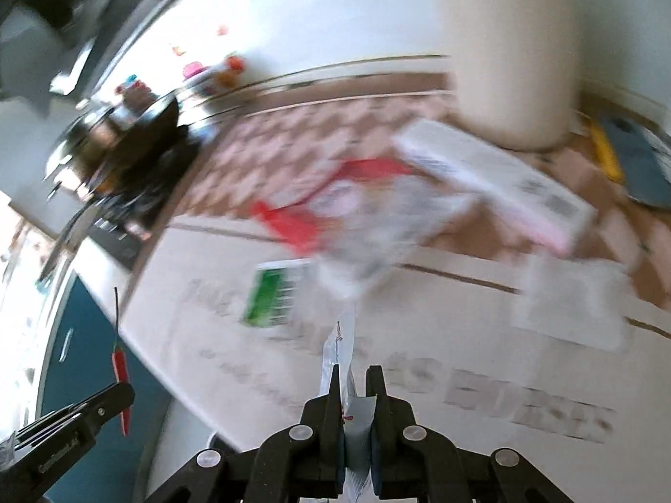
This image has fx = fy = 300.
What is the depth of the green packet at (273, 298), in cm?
31.7
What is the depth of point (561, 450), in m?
0.159
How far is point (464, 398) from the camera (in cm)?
20.4
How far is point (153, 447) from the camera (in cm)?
122.9
